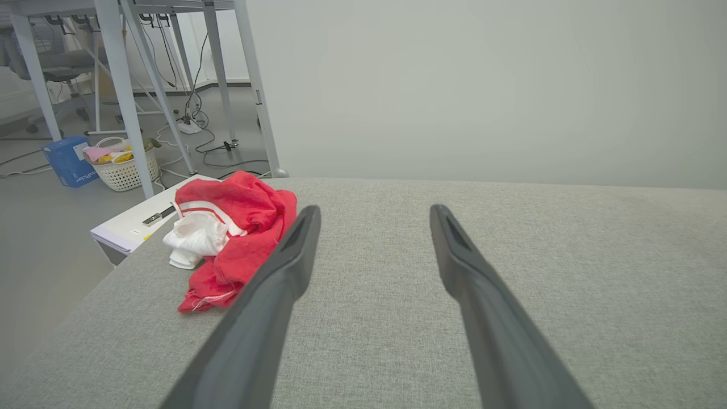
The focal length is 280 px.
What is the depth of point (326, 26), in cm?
55.6
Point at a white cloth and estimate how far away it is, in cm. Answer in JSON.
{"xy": [197, 239], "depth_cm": 28.1}
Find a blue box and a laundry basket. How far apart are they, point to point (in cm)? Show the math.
Blue box: pixel (76, 174), depth ≈ 120.3 cm
Laundry basket: pixel (117, 174), depth ≈ 112.7 cm
Offset across the image ≈ 26.9 cm
Depth offset = 120.3 - 112.7 = 7.6 cm
Straight-line distance = √(offset across the image² + depth offset²) = √(26.9² + 7.6²) = 28.0 cm
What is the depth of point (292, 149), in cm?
73.1
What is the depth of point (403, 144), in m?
0.668
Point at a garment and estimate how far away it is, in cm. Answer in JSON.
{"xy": [253, 208], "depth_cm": 26.8}
